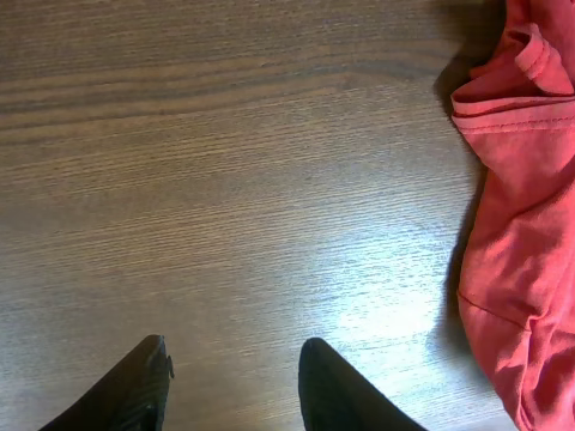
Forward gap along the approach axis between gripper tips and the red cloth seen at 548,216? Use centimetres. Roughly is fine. 15
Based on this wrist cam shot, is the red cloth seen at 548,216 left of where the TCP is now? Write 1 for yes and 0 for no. 0
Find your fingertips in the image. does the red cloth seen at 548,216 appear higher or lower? higher
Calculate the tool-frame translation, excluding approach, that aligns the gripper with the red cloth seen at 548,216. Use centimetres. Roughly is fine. 19 to the right and 3 down
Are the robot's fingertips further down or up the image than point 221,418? up
